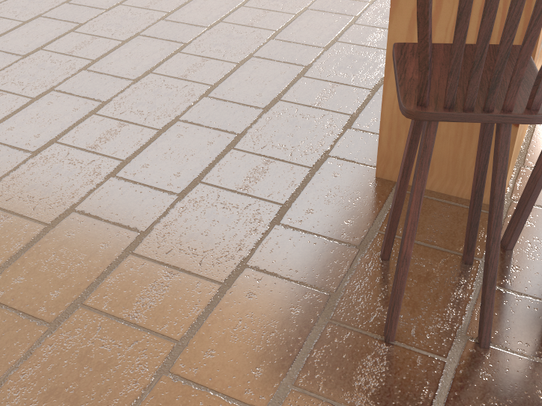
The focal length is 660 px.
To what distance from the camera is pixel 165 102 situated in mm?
3514

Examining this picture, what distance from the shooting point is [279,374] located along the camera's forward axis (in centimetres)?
209

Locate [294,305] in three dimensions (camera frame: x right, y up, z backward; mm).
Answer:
(81, -359, -2325)

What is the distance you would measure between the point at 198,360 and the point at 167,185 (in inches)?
39.2

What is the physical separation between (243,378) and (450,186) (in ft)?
4.13

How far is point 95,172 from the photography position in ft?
9.87

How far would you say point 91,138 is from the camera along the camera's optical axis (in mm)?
3242

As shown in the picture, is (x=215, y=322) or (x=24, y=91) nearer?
(x=215, y=322)

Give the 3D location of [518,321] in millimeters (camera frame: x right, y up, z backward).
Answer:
(831, -399, -2246)

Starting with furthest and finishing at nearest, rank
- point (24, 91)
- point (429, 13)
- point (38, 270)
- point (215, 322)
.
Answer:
1. point (24, 91)
2. point (38, 270)
3. point (215, 322)
4. point (429, 13)

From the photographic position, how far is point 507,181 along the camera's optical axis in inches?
109

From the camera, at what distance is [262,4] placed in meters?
4.62

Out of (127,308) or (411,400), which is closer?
(411,400)

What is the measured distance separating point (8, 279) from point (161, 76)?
169cm

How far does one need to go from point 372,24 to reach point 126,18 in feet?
5.42

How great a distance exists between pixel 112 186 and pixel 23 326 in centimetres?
82

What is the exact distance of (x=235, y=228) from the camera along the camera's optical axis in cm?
267

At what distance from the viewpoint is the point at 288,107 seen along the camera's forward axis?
11.3ft

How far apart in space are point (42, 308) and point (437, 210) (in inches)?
62.1

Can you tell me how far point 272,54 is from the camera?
3963 millimetres

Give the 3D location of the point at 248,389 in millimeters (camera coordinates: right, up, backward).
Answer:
(-69, -574, -2049)

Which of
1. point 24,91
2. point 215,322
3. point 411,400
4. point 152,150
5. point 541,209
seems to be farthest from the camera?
point 24,91

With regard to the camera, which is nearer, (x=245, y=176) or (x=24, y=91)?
(x=245, y=176)
